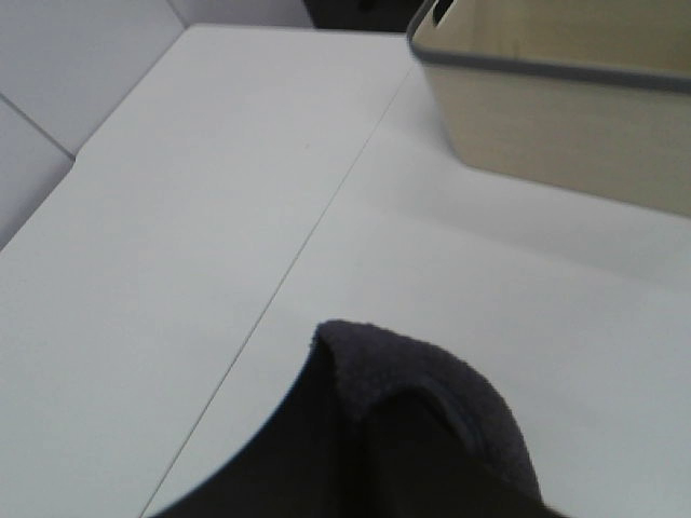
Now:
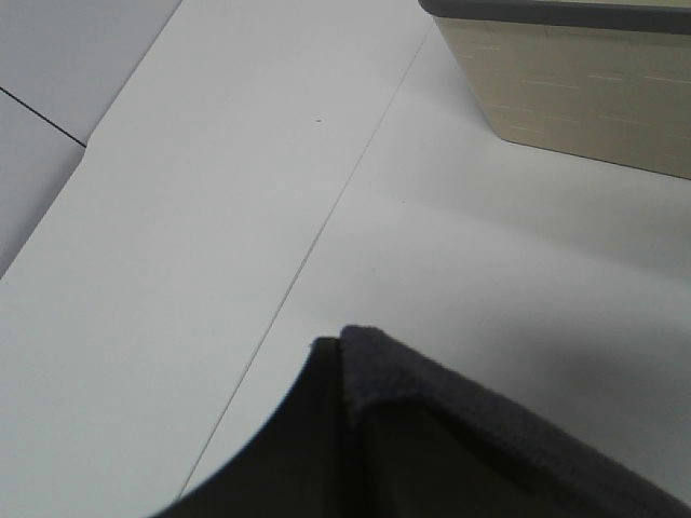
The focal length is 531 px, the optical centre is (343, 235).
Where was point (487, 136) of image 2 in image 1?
[455, 163]
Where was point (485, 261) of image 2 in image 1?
[454, 260]
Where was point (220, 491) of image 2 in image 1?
on the gripper
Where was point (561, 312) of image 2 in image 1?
[516, 298]
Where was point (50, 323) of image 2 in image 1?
[34, 317]
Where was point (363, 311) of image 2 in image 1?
[349, 301]
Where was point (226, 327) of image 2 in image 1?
[220, 317]
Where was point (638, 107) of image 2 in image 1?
[577, 137]
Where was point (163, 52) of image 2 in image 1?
[156, 79]
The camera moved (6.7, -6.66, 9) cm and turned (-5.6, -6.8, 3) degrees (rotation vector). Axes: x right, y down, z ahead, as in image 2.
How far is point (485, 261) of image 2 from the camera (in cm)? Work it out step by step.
Same point in image 1: (454, 260)
Lens distortion: small
Corrected for the turn = (454, 260) rotated by (5.6, 6.8, -3) degrees = (522, 200)
Parallax in y = 200 - 261 = -61 px
Pixels from centre = 200 - 235 = -35 px
Depth = (focal length × move down - pixels from centre × move ahead) / parallax = (531 × (-6.66) - (-35) × 9) / (-61) = (-3536.46 - (-315)) / (-61) = -3221.46 / (-61) = 52.8 cm
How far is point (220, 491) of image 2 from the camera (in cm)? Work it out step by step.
Same point in image 1: it moves with the camera, so can't triangulate
Depth by eye ≈ 6.3 cm
